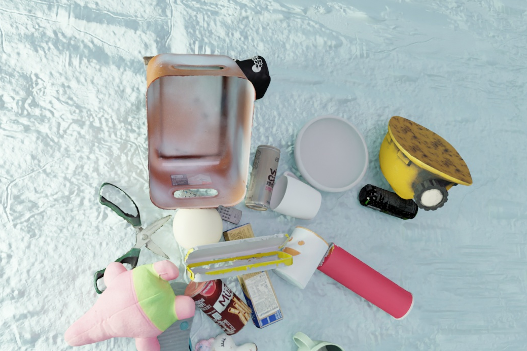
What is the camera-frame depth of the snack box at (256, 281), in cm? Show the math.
Opposite edges: (236, 226), (271, 324)
True size across the view: about 21.3 cm
Size in pixels = sqrt((271 - 236)^2 + (324 - 226)^2) = 104 px
Focal length: about 470 px
Depth = focal length * true size / size in pixels = 470 * 21.3 / 104 = 96.3 cm
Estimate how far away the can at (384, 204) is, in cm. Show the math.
Opposite edges: (359, 192), (417, 212)
True size across the view: about 14.4 cm
Size in pixels = sqrt((417 - 359)^2 + (212 - 192)^2) = 61 px
Depth = focal length * true size / size in pixels = 470 * 14.4 / 61 = 111.0 cm
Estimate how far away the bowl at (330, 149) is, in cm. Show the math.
Opposite edges: (330, 116), (330, 192)
True size across the view: about 17.3 cm
Size in pixels = 192 - 116 = 76 px
Depth = focal length * true size / size in pixels = 470 * 17.3 / 76 = 107.0 cm
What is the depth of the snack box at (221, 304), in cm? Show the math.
Opposite edges: (190, 281), (240, 330)
True size across the view: about 13.5 cm
Size in pixels = sqrt((240 - 190)^2 + (330 - 281)^2) = 70 px
Depth = focal length * true size / size in pixels = 470 * 13.5 / 70 = 90.6 cm
